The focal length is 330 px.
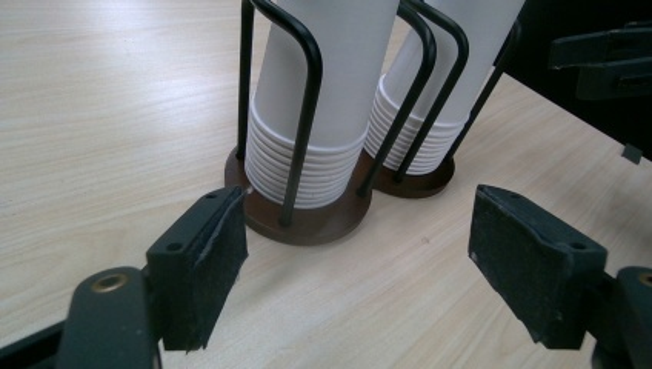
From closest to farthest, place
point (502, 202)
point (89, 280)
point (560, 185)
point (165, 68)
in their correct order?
1. point (89, 280)
2. point (502, 202)
3. point (165, 68)
4. point (560, 185)

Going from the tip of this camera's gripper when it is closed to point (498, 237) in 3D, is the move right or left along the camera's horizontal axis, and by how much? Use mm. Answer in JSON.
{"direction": "right", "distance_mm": 35}

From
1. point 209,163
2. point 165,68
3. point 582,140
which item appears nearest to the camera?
point 209,163

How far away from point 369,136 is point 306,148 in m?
0.116

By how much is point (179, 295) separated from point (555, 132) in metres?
0.490

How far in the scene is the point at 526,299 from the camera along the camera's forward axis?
77 mm

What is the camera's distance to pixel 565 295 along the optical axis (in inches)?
2.61

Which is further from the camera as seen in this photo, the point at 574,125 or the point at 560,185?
the point at 574,125

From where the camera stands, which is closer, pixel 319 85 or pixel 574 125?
pixel 319 85

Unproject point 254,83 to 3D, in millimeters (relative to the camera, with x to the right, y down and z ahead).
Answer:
(-72, -101, 333)

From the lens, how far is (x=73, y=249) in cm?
17.9

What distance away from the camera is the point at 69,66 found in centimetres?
28.4

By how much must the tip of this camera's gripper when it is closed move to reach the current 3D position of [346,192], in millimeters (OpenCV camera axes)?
(5, -2, 127)

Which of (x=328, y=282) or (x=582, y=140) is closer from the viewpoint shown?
(x=328, y=282)

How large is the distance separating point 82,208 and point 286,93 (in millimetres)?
142

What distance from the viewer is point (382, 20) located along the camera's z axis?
0.151m

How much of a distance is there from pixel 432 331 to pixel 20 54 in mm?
386

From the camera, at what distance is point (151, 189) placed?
218 mm

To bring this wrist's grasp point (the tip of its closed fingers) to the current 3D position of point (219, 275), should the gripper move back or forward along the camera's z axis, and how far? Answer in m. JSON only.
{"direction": "back", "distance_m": 0.033}

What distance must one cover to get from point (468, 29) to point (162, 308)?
212mm

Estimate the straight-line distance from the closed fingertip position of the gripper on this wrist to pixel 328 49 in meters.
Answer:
0.079

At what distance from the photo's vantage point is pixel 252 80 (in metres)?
0.338

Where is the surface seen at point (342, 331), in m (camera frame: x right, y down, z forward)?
(0.009, 0.081, 0.184)

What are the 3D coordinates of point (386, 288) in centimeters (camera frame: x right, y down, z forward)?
(3.8, 6.5, 20.9)

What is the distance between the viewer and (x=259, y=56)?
1.231 feet

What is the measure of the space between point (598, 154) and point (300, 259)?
42.0cm

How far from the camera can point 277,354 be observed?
168 mm
